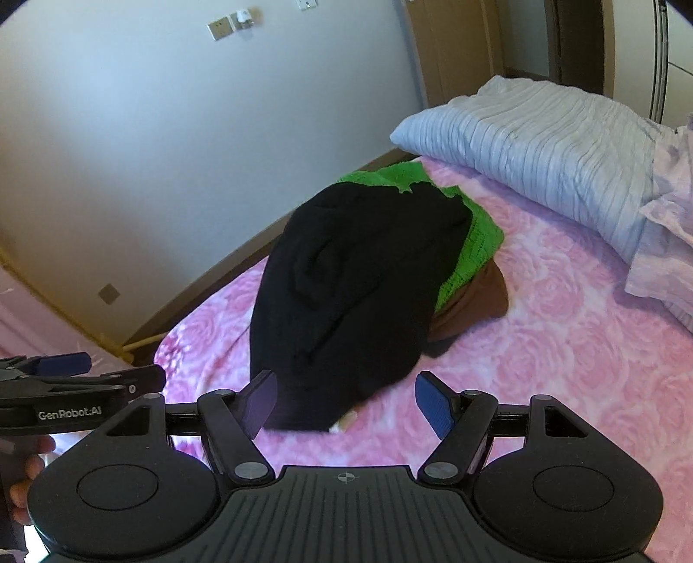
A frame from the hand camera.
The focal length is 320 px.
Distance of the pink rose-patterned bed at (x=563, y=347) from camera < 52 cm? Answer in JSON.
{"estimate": true}

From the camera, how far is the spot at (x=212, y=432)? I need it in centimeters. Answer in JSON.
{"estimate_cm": 7.1}

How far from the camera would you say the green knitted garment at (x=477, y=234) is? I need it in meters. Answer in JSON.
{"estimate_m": 0.420}

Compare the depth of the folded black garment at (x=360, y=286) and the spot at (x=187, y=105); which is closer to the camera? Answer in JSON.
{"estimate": "folded black garment at (x=360, y=286)"}

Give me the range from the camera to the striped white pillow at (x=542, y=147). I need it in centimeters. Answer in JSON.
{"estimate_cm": 39.6}

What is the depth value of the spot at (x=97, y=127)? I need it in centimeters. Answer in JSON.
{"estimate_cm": 85.6}

